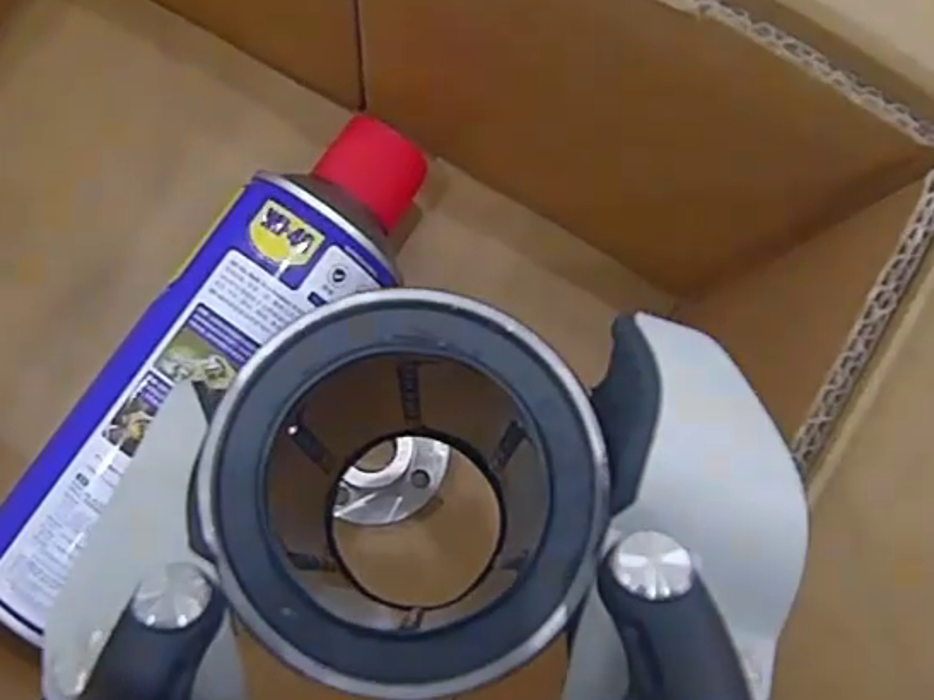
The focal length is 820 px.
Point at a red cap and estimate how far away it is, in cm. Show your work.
Location: (369, 163)
Endpoints: (336, 138), (413, 197)
Size in pixels = sqrt((413 - 336)^2 + (197 - 138)^2) = 97 px
Real size ≈ 3.3 cm
Depth = focal length * real size / size in pixels = 820 * 3.3 / 97 = 27.9 cm
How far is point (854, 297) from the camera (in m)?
0.172
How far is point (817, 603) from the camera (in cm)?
14.9
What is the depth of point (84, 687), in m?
0.085
